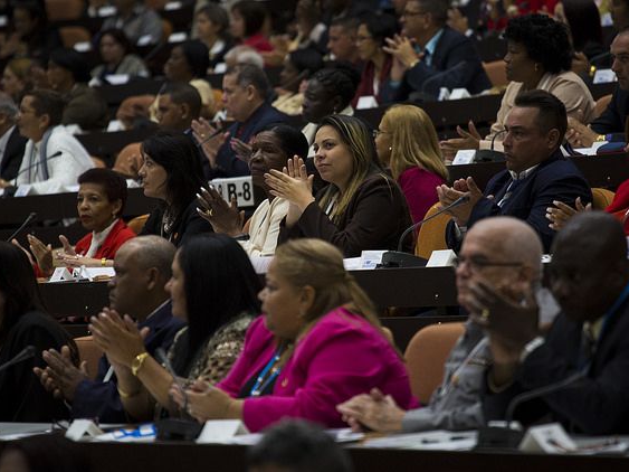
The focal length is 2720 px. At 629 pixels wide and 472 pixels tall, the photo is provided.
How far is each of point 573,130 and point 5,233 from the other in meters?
3.15

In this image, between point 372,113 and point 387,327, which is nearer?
point 387,327

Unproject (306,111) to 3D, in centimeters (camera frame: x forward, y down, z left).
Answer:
(1271, -58, 4)

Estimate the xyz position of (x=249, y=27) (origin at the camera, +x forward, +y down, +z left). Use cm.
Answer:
(1911, -147, 46)

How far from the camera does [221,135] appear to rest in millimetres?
13255

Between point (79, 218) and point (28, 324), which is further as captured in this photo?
point (79, 218)

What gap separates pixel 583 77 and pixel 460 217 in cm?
405

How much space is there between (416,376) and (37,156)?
783 centimetres

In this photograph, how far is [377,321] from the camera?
20.9 ft

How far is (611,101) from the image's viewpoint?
37.3 ft

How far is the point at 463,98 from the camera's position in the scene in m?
13.0

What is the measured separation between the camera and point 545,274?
643 cm

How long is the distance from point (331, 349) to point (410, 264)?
239 centimetres

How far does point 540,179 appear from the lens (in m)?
8.75

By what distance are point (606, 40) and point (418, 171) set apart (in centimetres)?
427

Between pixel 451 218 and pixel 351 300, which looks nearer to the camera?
pixel 351 300

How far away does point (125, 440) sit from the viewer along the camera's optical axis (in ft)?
20.1

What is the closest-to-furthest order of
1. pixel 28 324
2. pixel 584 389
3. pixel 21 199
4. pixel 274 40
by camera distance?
pixel 584 389 → pixel 28 324 → pixel 21 199 → pixel 274 40

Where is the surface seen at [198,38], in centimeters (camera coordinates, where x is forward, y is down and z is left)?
(1975, -143, 84)

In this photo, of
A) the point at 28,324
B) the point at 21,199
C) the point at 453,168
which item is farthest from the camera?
the point at 21,199

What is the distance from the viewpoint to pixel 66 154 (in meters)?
13.9

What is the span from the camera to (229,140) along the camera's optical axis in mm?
12857

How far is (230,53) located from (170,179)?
23.5 feet
